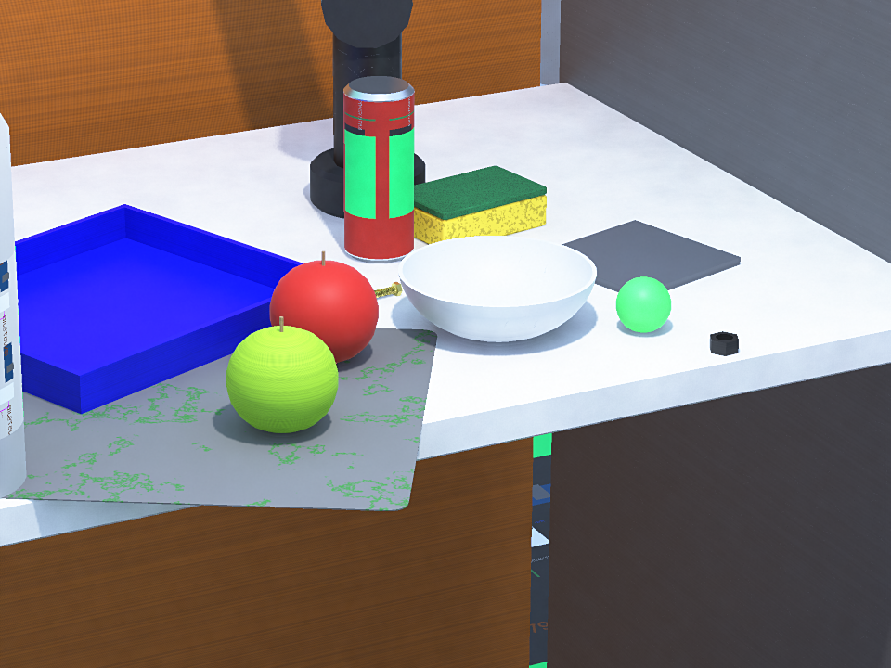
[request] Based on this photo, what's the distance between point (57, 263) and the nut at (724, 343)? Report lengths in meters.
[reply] Around 0.51 m, point to point.
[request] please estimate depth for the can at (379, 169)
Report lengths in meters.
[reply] About 2.30 m.
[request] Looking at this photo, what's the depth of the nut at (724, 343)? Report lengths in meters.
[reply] Estimated at 2.16 m.
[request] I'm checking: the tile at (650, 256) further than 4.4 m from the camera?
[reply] No
